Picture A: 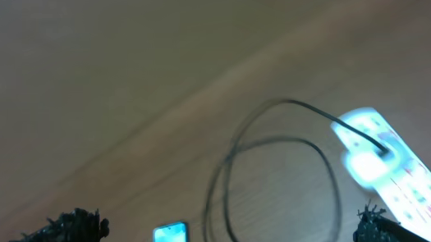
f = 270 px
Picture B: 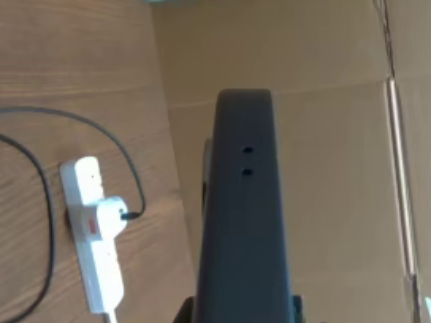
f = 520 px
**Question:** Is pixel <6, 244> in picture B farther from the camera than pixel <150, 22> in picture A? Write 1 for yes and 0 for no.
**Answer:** 1

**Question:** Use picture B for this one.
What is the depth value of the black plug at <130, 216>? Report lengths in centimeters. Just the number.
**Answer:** 68.1

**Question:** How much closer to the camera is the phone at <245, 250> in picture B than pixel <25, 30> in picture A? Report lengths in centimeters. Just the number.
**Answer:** 35.4

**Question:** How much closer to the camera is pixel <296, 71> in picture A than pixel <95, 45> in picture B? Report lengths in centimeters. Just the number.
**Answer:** 29.0

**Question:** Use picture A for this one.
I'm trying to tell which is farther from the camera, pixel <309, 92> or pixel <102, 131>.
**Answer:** pixel <102, 131>

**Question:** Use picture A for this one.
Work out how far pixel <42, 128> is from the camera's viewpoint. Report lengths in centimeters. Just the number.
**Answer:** 60.2

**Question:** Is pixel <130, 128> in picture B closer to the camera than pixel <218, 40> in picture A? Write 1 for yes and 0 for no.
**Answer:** 0

